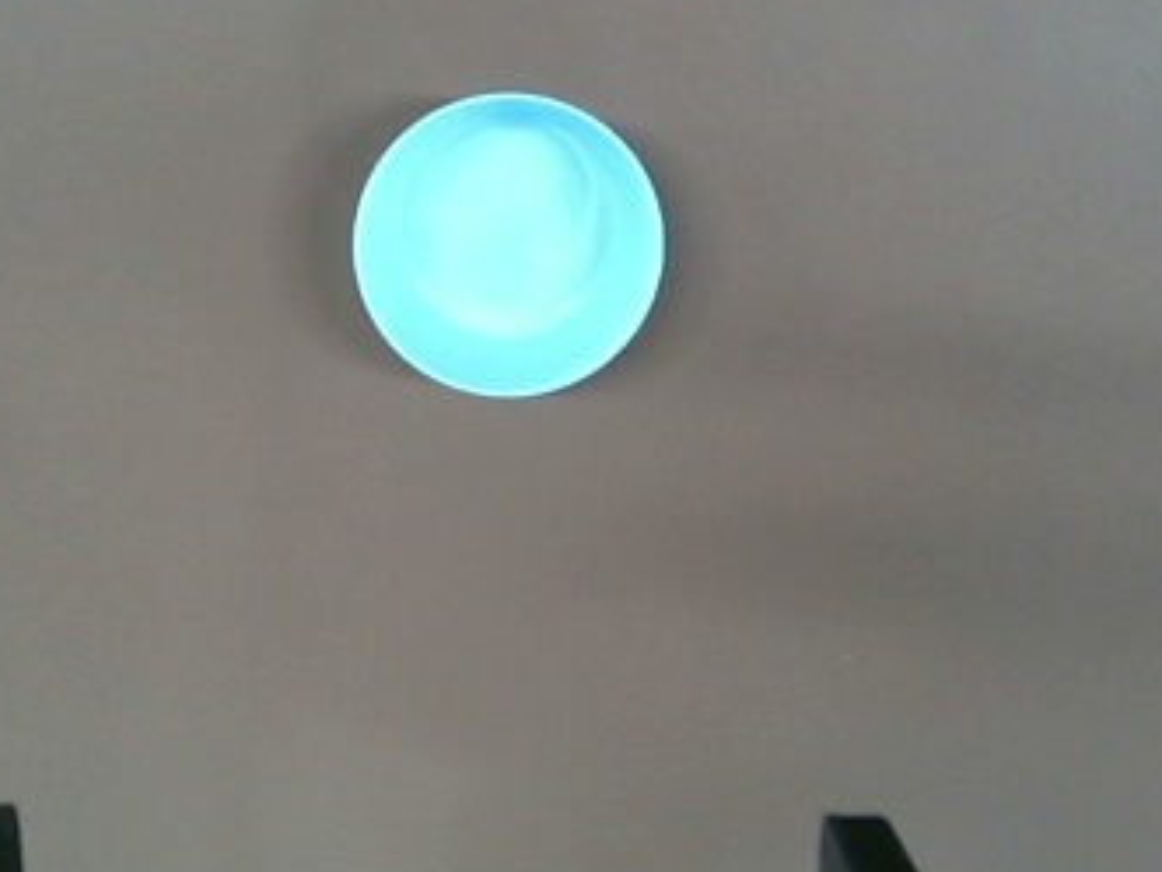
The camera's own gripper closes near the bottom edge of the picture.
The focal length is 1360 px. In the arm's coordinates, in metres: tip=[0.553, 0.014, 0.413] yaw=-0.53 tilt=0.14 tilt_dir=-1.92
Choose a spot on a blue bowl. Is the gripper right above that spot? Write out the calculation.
Blue bowl: pixel (509, 215)
Going straight down, the gripper lands at: (462, 249)
Error right in the image ≈ 0.020 m
Error up in the image ≈ 0.014 m
Image right, in the arm's axes = (cos(yaw), sin(yaw)) = (cos(-0.53), sin(-0.53)) = (0.863, -0.506)
Image up, in the arm's axes = (-sin(yaw), cos(yaw)) = (0.506, 0.863)
Move = error right × image right + error up × image up = 0.020 × (0.863, -0.506) + 0.014 × (0.506, 0.863) = (0.024, 0.002) m
Target = tip + move = (0.553, 0.014) + (0.024, 0.002) = (0.577, 0.016) m
Distance to move = √(0.024² + 0.002²) = 0.024 m
Lined up (within 0.02 m)? 0.024 ≥ 0.02, so no
